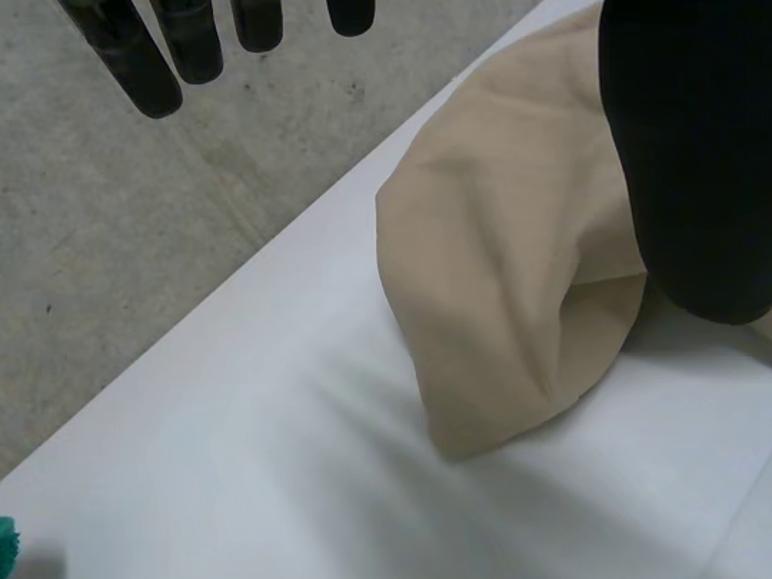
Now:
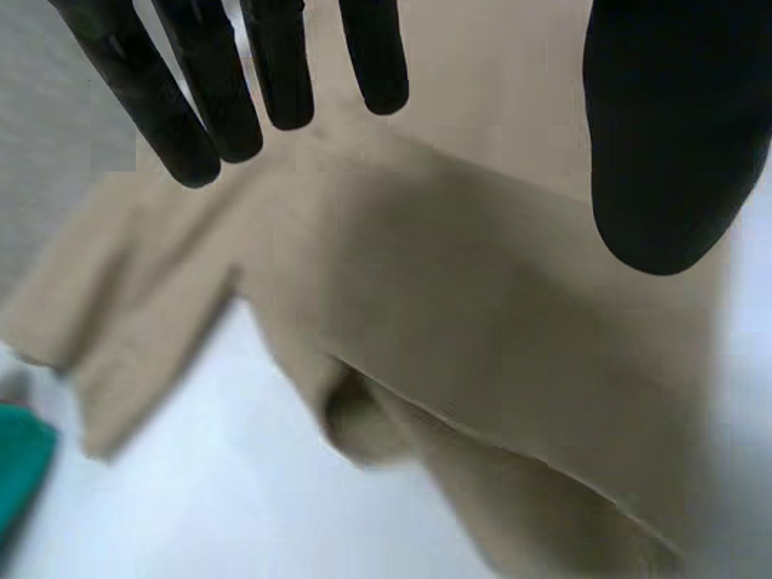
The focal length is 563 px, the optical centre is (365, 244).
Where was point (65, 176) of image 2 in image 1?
[161, 291]
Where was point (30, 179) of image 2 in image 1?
[125, 289]
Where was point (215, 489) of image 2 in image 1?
out of view
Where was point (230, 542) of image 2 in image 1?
out of view
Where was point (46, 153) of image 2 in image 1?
[149, 263]
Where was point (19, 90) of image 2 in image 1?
[140, 192]
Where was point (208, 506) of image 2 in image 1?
out of view
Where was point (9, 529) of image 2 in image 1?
out of view
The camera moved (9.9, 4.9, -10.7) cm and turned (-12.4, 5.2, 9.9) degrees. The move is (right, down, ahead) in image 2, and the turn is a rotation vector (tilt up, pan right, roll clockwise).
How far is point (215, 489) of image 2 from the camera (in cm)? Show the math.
Same point in image 1: out of view, so can't triangulate
Depth by eye ≈ 27.5 cm
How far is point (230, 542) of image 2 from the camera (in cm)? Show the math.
Same point in image 1: out of view, so can't triangulate
Depth by eye ≈ 25.2 cm
